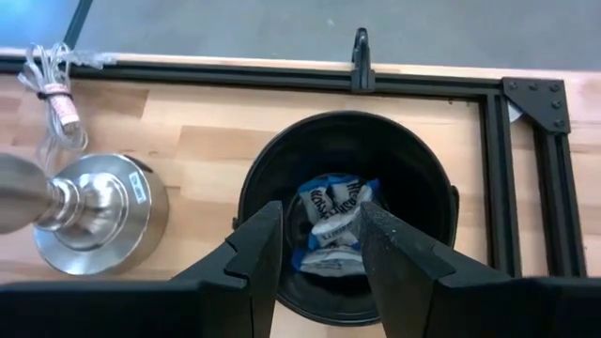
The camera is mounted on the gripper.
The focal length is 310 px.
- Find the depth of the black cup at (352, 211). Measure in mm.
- approximately 272 mm
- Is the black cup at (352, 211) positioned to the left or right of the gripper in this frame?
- right
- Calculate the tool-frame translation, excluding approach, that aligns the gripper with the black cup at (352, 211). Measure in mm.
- 37 mm right; 77 mm down
